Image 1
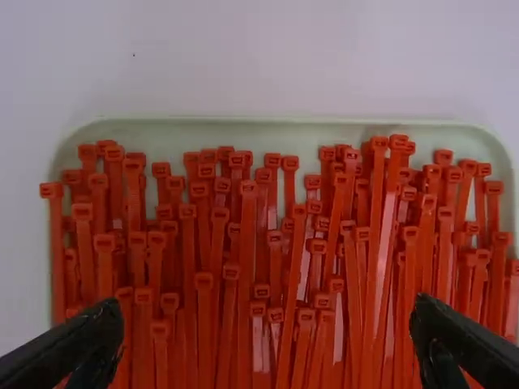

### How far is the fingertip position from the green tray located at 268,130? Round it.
Approx. 4 inches

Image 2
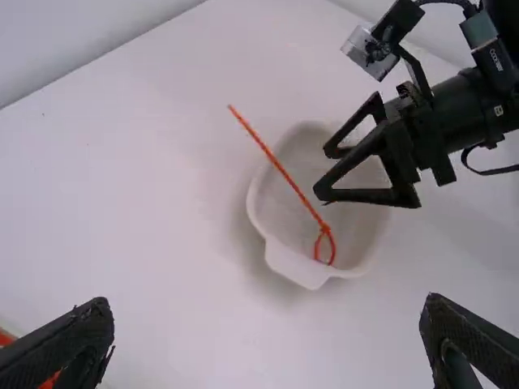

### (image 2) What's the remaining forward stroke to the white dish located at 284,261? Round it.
Approx. 6 inches

